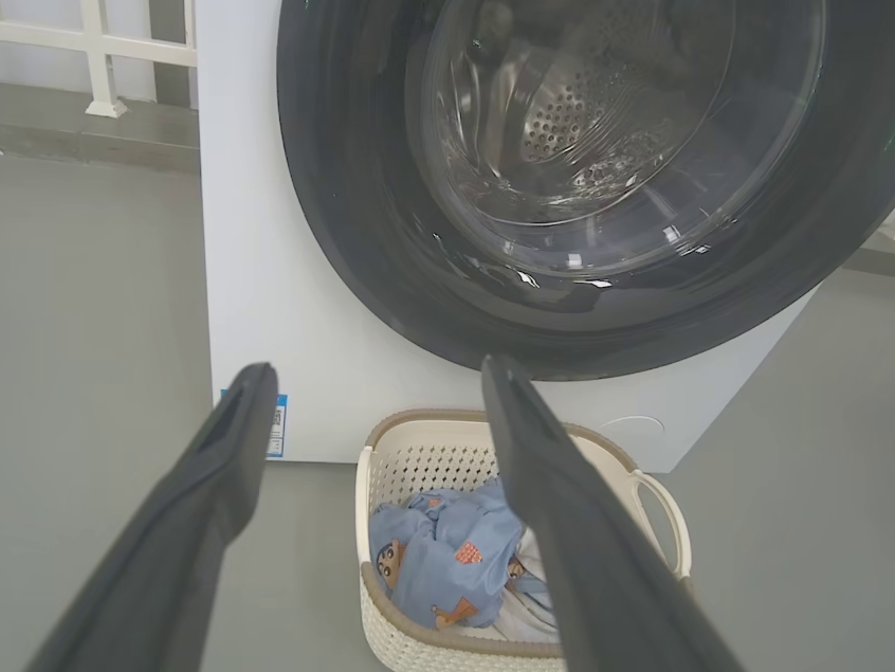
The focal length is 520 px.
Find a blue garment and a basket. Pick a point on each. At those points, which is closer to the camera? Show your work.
Blue garment: pixel (443, 538), depth ≈ 47.0 cm
Basket: pixel (430, 446), depth ≈ 55.2 cm
Comparison: 47.0 < 55.2
Closer to the camera: blue garment
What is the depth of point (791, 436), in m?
0.787
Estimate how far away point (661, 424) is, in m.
0.620
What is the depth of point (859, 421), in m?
0.843
